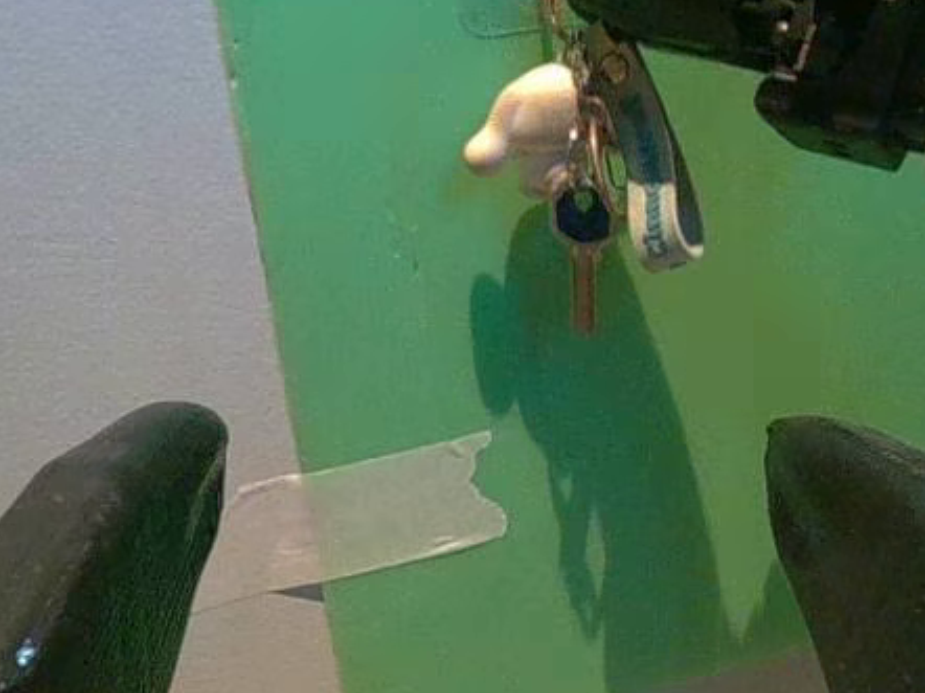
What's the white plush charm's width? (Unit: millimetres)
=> 25
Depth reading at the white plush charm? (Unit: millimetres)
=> 241
